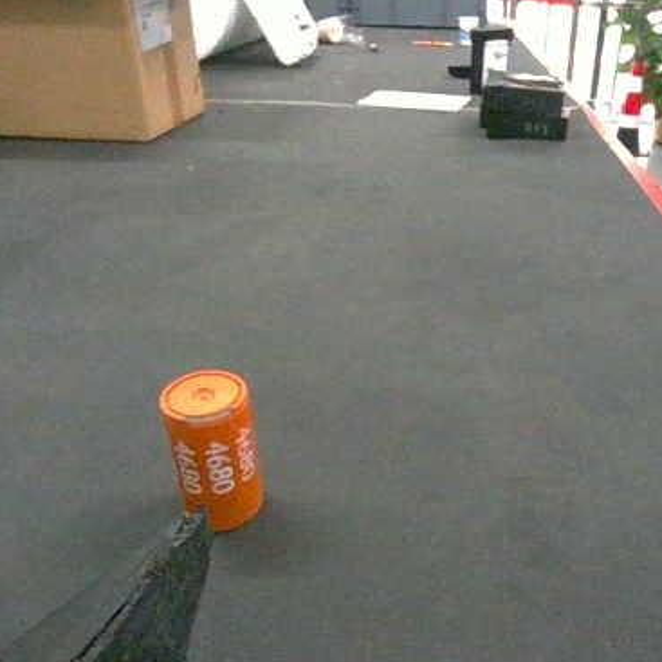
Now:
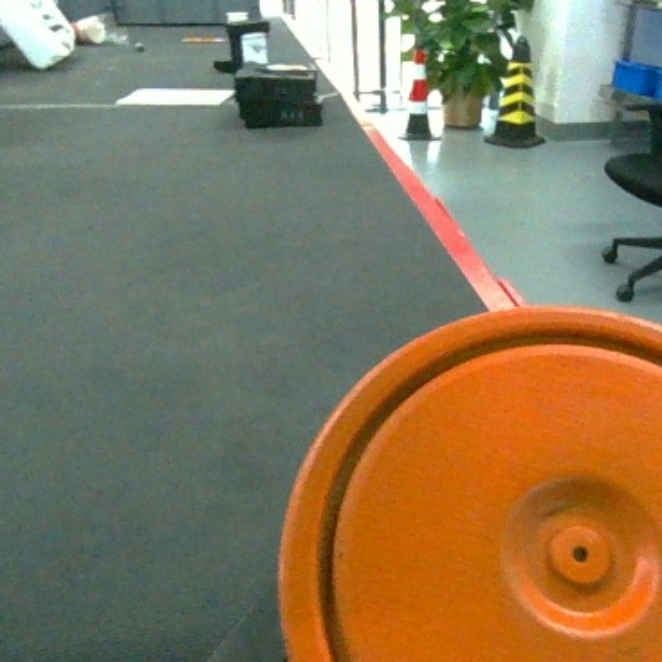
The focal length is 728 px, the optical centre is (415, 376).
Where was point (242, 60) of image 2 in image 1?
[482, 67]
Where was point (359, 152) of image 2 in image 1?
[610, 173]
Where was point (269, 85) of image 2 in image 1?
[518, 96]
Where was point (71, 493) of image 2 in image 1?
[350, 538]
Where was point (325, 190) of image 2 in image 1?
[579, 213]
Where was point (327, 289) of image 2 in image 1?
[597, 330]
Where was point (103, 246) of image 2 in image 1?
[358, 253]
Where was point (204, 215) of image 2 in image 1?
[456, 230]
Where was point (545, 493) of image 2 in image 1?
out of view
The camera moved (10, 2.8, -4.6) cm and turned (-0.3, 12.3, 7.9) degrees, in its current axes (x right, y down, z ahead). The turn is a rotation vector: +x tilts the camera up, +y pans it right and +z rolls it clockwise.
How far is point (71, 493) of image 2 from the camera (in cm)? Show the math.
In image 1: (350, 538)
Lens distortion: small
With the camera's turn undone = (350, 538) rotated by (0.3, -12.3, -7.9) degrees = (212, 559)
Parallax in x = 212 - 71 = 141 px
Pixels from centre = 212 - 415 = -203 px
Depth = (focal length * move right - pixels from centre * move ahead) / parallax = (728 * 10 - (-203) * (-4.6)) / 141 = (7280 - 933.8) / 141 = 6346.2 / 141 = 45.0 cm
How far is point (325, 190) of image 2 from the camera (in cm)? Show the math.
In image 1: (579, 213)
Lens distortion: small
With the camera's turn undone = (579, 213) rotated by (0.3, -12.3, -7.9) degrees = (397, 203)
Parallax in x = 397 - 325 = 72 px
Pixels from centre = 397 - 415 = -18 px
Depth = (focal length * move right - pixels from centre * move ahead) / parallax = (728 * 10 - (-18) * (-4.6)) / 72 = (7280 - 82.8) / 72 = 7197.2 / 72 = 100.0 cm
